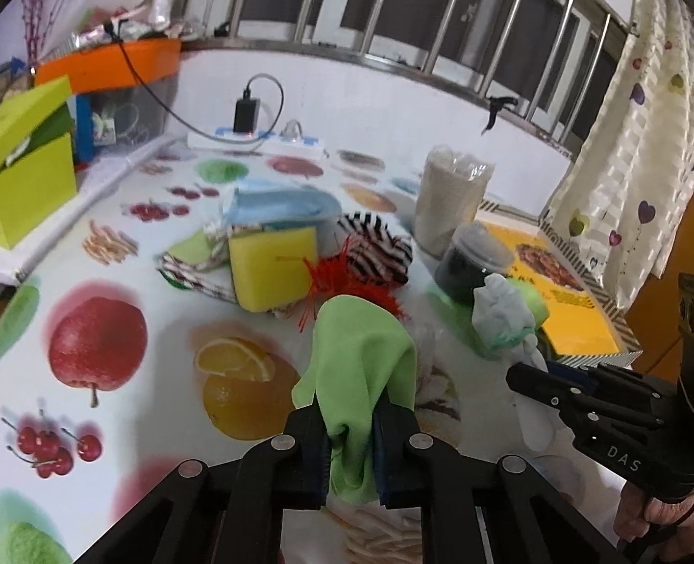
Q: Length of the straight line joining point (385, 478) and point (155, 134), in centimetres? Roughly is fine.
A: They're about 71 cm apart.
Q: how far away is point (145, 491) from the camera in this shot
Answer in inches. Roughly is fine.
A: About 4 in.
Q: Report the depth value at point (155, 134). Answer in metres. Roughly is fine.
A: About 0.50 m from the camera.
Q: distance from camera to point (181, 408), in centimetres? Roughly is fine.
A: Point (181, 408) sits about 15 cm away.
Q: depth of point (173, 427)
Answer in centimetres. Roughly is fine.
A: Somewhere near 14 cm.
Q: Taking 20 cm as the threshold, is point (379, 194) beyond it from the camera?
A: yes
